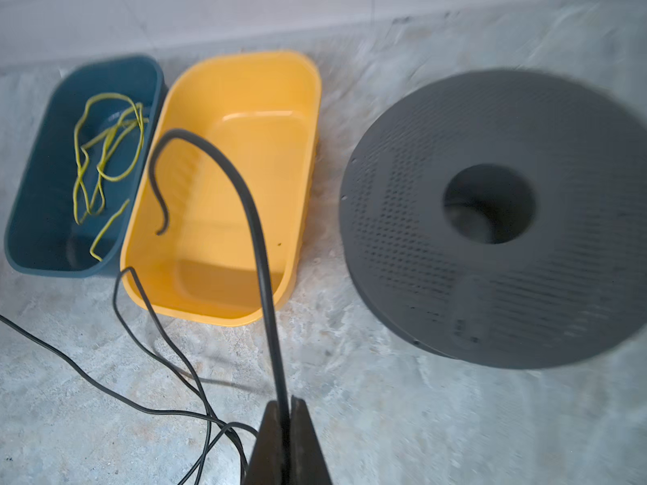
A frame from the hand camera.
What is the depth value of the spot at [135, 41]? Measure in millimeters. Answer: Its depth is about 415 mm.
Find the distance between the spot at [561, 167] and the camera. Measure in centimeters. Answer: It's roughly 20.4 cm from the lens.
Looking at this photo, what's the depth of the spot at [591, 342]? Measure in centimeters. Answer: Approximately 17.2 cm.
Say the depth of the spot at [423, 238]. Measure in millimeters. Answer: 200 mm from the camera.
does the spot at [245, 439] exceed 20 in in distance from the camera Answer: No
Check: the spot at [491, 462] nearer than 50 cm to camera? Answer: Yes
